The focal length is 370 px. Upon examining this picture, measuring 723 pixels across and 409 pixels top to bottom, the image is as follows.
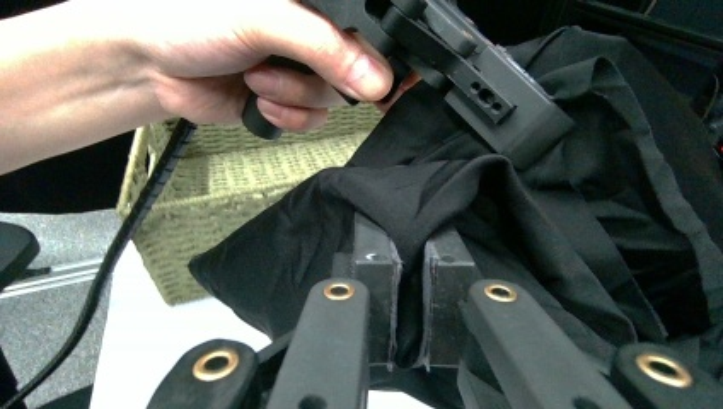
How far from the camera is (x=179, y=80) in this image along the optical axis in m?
0.180

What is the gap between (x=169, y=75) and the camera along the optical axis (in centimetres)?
17.8

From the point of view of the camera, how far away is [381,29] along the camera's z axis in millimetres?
121

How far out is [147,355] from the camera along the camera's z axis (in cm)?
31.7

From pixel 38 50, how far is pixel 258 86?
3.80 inches

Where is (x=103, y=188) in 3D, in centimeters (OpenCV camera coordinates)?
(-79.9, -4.9, 114.1)

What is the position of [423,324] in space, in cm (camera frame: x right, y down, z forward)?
(1.3, 2.6, 7.9)

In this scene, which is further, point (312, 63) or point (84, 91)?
point (84, 91)

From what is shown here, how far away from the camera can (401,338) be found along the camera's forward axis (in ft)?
0.263

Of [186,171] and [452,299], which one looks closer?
[452,299]

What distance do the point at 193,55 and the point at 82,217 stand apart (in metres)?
1.538

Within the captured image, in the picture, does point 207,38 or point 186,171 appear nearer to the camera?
point 207,38

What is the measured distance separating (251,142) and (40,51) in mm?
384

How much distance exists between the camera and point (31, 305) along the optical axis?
1.089 metres

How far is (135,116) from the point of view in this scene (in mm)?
195

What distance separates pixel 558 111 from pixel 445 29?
0.045 metres

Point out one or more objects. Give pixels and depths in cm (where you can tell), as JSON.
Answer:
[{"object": "cloth", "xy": [410, 212], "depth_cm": 8.4}, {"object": "basket", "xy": [248, 186]}]

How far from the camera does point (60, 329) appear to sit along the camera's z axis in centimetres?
104.0
